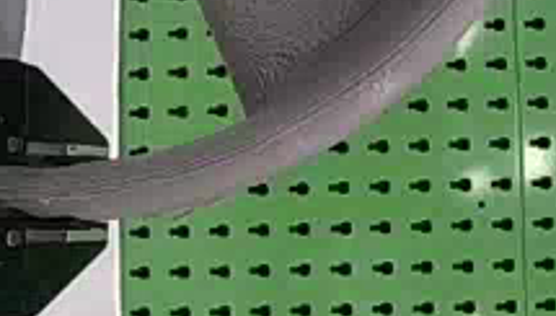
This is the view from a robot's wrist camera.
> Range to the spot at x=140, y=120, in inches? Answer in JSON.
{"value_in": 28.5}
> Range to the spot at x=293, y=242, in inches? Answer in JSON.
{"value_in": 26.9}
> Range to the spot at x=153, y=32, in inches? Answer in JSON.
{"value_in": 28.9}
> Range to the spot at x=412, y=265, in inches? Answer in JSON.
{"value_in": 26.1}
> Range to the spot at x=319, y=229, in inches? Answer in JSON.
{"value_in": 26.8}
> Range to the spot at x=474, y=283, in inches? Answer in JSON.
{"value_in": 25.7}
